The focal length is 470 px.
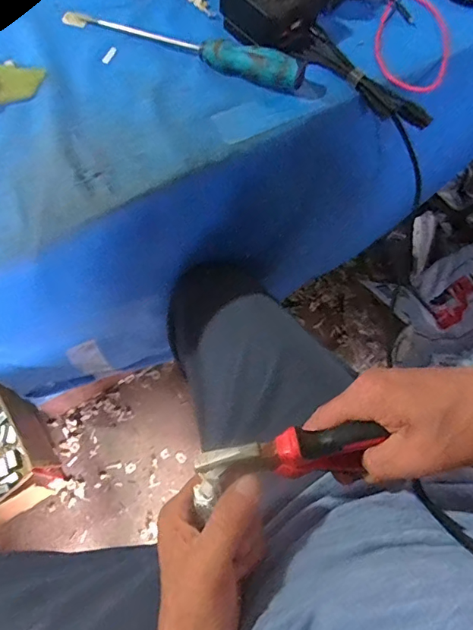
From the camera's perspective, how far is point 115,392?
38.93 inches

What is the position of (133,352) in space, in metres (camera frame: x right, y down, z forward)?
(-0.158, 0.058, 0.724)

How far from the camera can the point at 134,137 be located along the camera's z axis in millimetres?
448

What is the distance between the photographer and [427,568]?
27.3 cm

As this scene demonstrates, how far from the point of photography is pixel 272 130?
1.521 ft

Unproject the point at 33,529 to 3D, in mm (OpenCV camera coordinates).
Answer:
(-382, 403, 886)

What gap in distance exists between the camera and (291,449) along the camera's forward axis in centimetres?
29.7

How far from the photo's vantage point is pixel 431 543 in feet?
0.955

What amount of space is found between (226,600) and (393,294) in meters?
0.846

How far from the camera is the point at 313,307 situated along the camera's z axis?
3.566 feet

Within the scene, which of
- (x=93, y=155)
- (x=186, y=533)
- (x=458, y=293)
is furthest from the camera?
(x=458, y=293)

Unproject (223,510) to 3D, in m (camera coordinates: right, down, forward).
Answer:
(-0.008, 0.118, 0.286)

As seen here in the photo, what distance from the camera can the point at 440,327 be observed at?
3.363ft

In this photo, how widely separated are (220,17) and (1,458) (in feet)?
2.734

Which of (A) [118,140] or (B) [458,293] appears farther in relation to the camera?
(B) [458,293]

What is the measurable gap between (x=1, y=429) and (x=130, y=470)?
26.4 centimetres

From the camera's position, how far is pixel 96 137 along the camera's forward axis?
44.5cm

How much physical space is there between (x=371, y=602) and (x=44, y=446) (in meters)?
0.711

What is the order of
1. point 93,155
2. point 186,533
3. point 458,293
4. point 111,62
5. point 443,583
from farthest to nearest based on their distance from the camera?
point 458,293, point 111,62, point 93,155, point 186,533, point 443,583

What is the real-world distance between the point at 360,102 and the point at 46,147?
315 millimetres

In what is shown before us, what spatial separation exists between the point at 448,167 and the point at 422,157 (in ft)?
0.177

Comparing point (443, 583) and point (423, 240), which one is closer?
point (443, 583)
